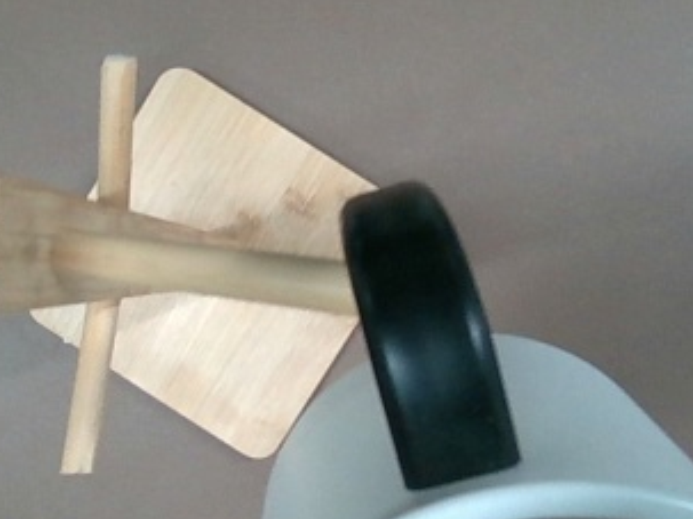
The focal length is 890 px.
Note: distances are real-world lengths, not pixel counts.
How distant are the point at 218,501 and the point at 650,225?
282 mm

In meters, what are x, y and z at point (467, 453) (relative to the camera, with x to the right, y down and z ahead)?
(0.016, 0.026, 0.115)

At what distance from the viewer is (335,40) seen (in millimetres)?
492

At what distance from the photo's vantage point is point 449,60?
1.612ft

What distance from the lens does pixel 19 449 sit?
48.9 cm

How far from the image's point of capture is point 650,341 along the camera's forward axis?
1.598ft

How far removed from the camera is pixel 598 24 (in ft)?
1.611

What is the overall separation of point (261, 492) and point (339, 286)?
0.344m

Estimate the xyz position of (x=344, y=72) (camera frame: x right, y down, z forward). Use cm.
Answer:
(-0.2, -10.1, 49.2)

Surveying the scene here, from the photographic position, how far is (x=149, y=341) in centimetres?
48.0

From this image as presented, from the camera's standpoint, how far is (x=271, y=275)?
174 mm

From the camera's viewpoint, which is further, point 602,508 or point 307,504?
point 307,504

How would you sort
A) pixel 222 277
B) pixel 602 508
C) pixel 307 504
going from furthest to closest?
pixel 222 277 > pixel 307 504 > pixel 602 508

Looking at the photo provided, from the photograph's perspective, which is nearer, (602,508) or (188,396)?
(602,508)

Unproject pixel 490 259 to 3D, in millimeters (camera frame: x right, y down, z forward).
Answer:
(78, 1, 489)

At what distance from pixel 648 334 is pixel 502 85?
157 millimetres

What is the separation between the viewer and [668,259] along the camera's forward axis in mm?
488

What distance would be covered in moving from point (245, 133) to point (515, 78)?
148mm

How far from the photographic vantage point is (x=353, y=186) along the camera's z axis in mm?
480

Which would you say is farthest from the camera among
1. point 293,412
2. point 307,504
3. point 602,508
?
point 293,412

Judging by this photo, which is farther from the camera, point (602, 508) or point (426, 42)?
point (426, 42)

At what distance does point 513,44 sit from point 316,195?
133 mm

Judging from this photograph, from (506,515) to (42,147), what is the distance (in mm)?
439
